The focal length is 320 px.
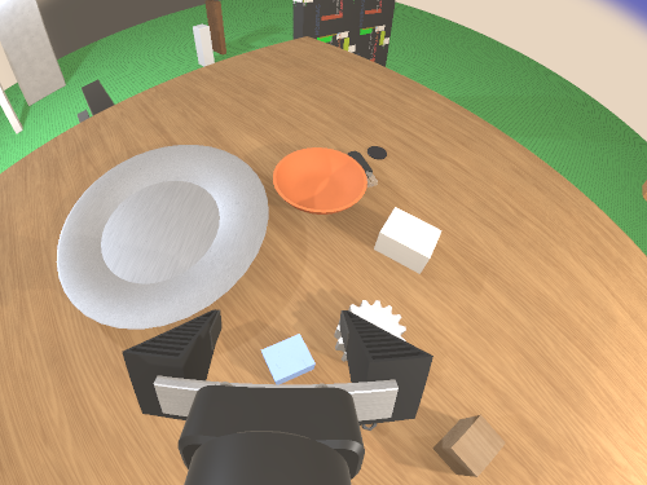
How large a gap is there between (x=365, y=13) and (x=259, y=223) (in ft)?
4.325

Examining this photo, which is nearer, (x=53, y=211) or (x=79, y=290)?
(x=79, y=290)

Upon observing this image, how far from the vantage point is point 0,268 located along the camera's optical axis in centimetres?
22.6

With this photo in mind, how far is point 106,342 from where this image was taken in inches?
8.22

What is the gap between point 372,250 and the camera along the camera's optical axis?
0.933ft

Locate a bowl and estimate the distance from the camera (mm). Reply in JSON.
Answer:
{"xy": [320, 180], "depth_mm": 326}

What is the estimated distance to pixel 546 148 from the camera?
66.08 inches

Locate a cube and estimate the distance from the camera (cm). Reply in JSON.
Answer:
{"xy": [470, 446], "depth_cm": 16.3}

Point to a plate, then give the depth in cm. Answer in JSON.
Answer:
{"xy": [162, 236], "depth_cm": 27.0}

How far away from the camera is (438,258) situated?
0.934 ft

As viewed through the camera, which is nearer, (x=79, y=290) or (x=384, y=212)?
(x=79, y=290)

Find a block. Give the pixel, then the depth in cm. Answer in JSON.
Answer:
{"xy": [287, 358], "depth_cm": 20.5}

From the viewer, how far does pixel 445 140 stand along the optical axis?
398mm

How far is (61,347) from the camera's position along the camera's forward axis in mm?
197

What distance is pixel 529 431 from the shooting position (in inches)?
7.55

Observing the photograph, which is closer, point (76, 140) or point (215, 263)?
point (215, 263)

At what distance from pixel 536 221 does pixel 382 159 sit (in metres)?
0.206

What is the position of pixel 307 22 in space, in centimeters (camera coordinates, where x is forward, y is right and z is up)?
(97.0, -4.0, 81.1)

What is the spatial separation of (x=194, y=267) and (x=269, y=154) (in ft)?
0.541

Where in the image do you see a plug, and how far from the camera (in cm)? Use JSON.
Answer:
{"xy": [368, 171], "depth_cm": 32.8}

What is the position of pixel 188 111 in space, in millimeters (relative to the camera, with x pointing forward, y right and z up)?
(402, -194, 190)

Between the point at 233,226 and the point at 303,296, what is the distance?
3.54 inches
